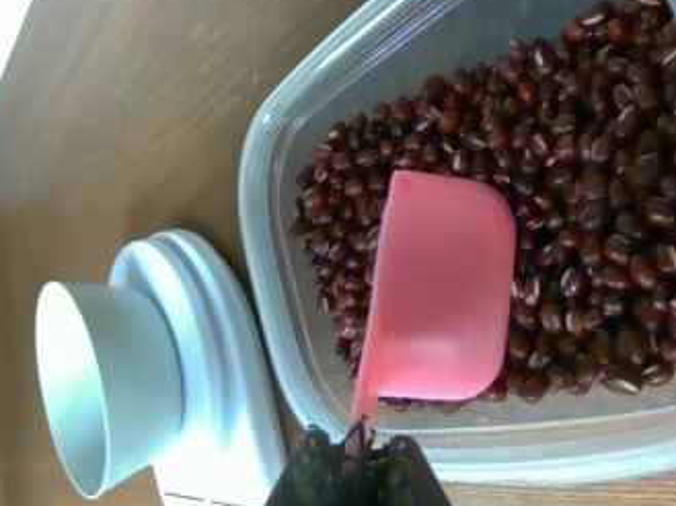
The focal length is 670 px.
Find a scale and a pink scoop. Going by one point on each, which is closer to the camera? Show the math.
Scale: pixel (220, 461), depth ≈ 37.4 cm
Pink scoop: pixel (440, 307), depth ≈ 10.9 cm
Comparison: 10.9 < 37.4
Closer to the camera: pink scoop
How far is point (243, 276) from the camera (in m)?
0.38
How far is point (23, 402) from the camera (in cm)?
83.5
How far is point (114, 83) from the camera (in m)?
0.50
